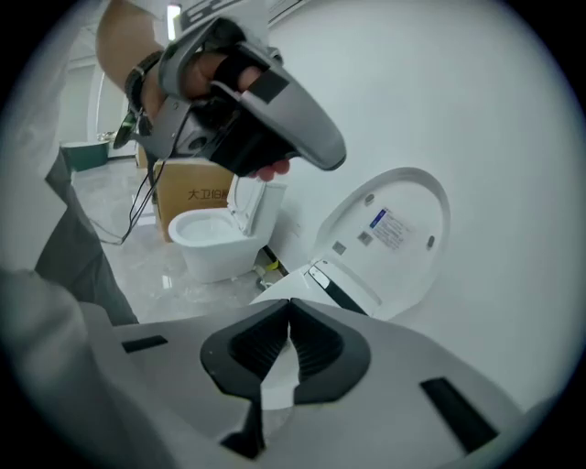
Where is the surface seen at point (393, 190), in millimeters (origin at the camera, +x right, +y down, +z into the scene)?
(369, -155, 430)

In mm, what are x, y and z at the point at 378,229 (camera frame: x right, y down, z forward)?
(322, -15, 469)

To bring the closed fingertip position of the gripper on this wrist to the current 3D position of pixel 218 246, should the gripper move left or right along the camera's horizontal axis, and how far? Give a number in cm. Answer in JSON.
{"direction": "left", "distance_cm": 37.8}

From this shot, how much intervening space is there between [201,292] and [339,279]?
85.4 cm

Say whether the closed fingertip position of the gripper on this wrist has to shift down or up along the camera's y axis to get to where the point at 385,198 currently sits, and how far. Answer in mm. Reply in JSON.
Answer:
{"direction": "up", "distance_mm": 183}

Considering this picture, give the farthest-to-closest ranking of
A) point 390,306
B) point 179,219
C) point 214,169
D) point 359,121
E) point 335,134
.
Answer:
point 214,169 → point 179,219 → point 359,121 → point 390,306 → point 335,134

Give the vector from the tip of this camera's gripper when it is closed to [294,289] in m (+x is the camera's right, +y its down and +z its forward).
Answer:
(0.015, 0.168, 0.421)

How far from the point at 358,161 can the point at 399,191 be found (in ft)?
0.819

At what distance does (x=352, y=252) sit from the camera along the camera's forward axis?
527mm

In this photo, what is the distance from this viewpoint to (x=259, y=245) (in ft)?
2.837

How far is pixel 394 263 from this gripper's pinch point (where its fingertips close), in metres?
0.504

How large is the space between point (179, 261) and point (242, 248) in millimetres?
594

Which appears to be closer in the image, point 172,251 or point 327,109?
point 327,109

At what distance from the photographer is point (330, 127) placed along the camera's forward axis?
0.071m

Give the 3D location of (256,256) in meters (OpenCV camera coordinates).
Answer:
(-0.303, 0.202, 1.154)

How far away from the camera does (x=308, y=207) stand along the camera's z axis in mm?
839

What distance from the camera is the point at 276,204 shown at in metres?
0.744

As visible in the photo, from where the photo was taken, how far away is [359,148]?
55.0 cm

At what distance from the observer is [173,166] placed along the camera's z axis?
0.688 m

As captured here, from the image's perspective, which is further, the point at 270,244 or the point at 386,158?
the point at 270,244

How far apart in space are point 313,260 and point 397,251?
0.339 m

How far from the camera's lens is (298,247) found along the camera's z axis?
0.936 meters

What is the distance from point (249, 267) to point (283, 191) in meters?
0.616

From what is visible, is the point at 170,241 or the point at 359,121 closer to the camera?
the point at 359,121

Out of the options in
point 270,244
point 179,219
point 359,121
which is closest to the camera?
point 359,121

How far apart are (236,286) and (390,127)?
1.259 metres

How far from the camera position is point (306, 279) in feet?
1.793
